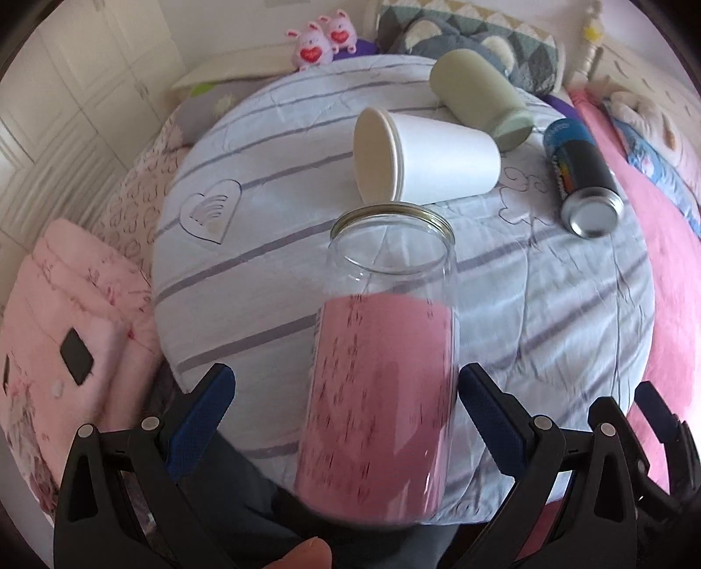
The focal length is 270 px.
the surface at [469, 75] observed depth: 17.6 cm
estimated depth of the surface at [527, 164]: 20.3 cm
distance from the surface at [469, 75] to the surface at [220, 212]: 25.9 cm
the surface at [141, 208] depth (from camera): 81.5 cm
